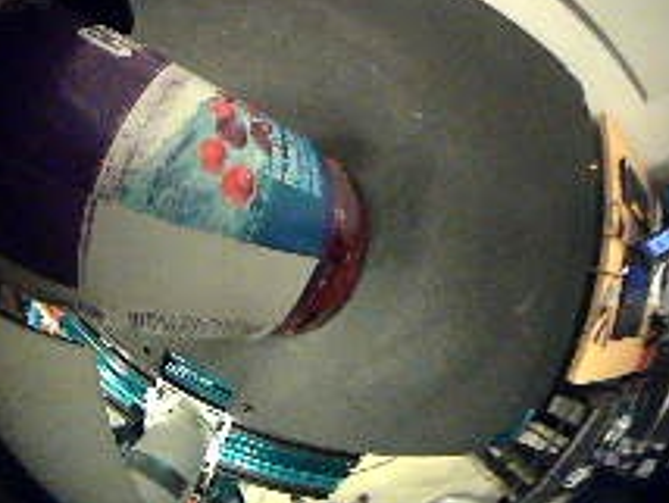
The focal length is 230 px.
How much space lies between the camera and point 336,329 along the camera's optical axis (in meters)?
0.271

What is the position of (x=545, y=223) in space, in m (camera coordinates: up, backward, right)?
(0.016, -0.302, 0.336)

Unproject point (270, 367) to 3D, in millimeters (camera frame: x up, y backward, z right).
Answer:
(-134, -266, -70)

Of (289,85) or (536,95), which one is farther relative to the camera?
(536,95)

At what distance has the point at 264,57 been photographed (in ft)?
0.850

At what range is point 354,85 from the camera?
270mm

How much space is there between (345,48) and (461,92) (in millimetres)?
203

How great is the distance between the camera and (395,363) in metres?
0.279

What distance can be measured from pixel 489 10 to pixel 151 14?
816mm

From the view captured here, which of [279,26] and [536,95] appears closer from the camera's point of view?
[279,26]

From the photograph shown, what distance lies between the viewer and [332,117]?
26.8 cm

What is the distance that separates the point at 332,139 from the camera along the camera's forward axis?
0.268 metres

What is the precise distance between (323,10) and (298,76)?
16.9cm

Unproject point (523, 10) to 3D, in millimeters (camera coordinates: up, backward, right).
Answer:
(533, -260, 489)

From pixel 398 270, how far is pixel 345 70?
28.4 cm

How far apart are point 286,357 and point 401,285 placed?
5.98 inches

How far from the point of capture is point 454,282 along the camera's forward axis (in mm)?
282

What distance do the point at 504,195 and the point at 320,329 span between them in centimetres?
30.4

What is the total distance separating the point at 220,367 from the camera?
26.2 cm

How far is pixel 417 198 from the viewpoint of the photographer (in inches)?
10.93
